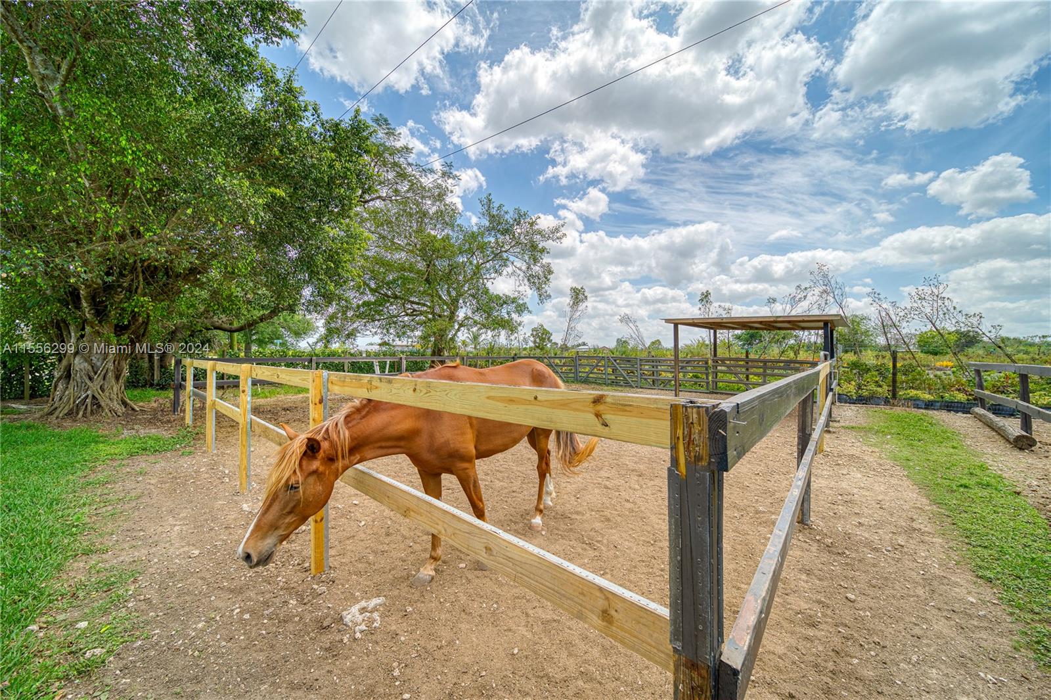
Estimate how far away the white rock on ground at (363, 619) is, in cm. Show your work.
Endpoints: (342, 621), (385, 600)
Physical size ≈ 27.2 cm
Size in the image = √((385 - 342)² + (621 - 600)²) = 48 px
Focal length ≈ 380 px
Distance = focal length × physical size / size in the image = 380 × 27.2 / 48 = 215.3 cm
